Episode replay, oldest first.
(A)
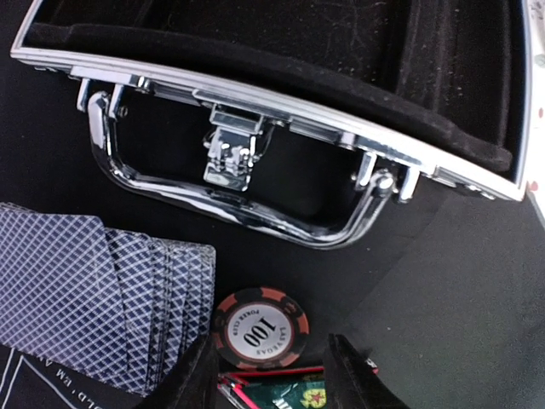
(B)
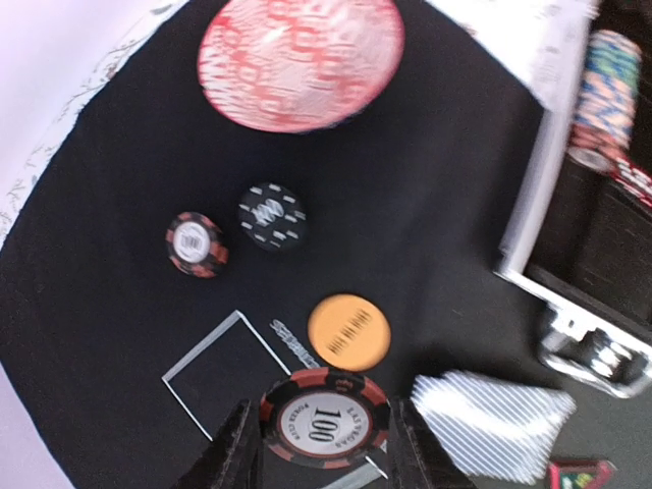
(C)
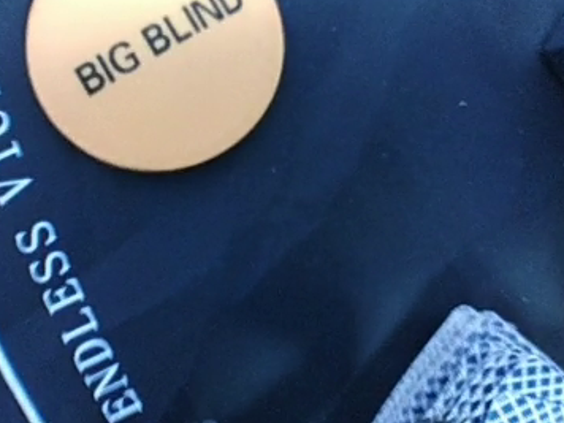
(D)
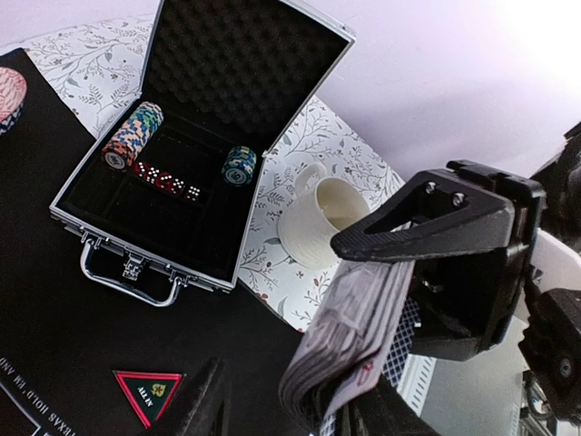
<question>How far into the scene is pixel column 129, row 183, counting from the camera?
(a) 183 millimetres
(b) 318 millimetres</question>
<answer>(b) 318 millimetres</answer>
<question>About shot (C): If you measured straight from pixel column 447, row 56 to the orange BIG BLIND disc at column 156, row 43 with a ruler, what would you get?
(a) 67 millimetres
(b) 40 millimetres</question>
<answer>(a) 67 millimetres</answer>
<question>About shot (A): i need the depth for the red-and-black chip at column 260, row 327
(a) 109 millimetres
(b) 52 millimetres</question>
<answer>(a) 109 millimetres</answer>
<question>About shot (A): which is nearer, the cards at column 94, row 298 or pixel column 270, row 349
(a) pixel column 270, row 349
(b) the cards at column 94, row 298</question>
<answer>(b) the cards at column 94, row 298</answer>
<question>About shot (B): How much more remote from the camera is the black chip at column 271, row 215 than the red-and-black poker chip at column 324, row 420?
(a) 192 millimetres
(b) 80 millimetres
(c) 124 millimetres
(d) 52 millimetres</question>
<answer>(c) 124 millimetres</answer>
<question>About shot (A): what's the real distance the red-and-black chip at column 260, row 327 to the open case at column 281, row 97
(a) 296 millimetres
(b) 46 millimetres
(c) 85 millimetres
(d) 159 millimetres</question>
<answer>(c) 85 millimetres</answer>
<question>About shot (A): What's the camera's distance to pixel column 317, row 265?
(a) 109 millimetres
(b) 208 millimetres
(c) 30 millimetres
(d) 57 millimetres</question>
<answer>(a) 109 millimetres</answer>
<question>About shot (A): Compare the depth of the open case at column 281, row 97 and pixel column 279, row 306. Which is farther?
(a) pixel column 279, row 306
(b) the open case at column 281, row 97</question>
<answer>(a) pixel column 279, row 306</answer>
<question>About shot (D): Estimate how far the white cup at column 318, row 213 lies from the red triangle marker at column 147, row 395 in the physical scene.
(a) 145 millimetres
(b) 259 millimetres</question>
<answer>(b) 259 millimetres</answer>
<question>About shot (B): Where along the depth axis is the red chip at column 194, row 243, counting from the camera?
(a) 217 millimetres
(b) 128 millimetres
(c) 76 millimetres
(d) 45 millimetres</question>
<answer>(a) 217 millimetres</answer>
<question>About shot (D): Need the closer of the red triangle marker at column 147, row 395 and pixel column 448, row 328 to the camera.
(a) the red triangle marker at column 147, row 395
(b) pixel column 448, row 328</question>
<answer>(b) pixel column 448, row 328</answer>
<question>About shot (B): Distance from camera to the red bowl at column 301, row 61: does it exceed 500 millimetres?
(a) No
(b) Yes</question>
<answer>(a) No</answer>
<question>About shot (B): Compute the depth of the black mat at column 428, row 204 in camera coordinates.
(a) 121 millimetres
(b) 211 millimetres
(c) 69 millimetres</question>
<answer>(b) 211 millimetres</answer>
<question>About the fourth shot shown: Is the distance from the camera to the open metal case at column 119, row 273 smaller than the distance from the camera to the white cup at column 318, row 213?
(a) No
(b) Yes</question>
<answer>(b) Yes</answer>
